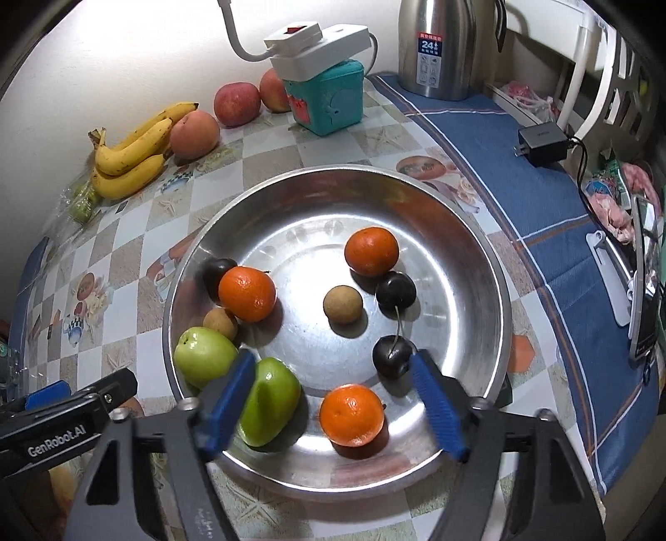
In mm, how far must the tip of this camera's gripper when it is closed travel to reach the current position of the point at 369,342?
44

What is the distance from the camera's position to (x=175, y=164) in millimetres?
294

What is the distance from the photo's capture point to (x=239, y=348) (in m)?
0.174

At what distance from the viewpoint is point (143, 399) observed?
0.161m

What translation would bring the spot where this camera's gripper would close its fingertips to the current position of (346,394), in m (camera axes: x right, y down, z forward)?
(0.007, 0.021, -0.002)

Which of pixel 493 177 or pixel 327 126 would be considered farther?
pixel 327 126

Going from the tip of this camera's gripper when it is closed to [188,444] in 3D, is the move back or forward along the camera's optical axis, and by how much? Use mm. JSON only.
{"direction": "back", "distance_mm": 77}

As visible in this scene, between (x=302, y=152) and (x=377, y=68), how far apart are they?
0.302 metres

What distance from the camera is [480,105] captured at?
290mm

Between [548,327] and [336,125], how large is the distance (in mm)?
300

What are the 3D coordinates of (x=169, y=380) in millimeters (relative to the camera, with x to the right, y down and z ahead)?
(-107, 62, 136)

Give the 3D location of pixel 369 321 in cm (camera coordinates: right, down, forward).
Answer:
(2.6, 2.4, 17.1)

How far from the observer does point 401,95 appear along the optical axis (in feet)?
1.002

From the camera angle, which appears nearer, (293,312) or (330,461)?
(330,461)

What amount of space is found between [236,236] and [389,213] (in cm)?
12.6

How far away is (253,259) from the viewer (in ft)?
0.658

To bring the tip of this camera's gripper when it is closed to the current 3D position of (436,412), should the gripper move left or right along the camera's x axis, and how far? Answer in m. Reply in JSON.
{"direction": "right", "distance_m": 0.036}

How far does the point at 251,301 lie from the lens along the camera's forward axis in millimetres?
155

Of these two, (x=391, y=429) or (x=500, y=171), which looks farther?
(x=500, y=171)

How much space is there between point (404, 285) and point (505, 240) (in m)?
0.114

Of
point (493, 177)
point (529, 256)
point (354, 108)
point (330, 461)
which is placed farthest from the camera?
point (354, 108)

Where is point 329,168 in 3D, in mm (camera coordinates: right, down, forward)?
(-1, -96, 193)

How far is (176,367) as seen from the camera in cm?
14.0

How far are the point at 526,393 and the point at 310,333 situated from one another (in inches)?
6.55

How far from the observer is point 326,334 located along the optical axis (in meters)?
0.171

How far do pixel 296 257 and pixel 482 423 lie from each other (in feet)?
0.558

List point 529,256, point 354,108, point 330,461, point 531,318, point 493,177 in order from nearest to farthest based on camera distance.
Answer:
1. point 330,461
2. point 531,318
3. point 529,256
4. point 493,177
5. point 354,108
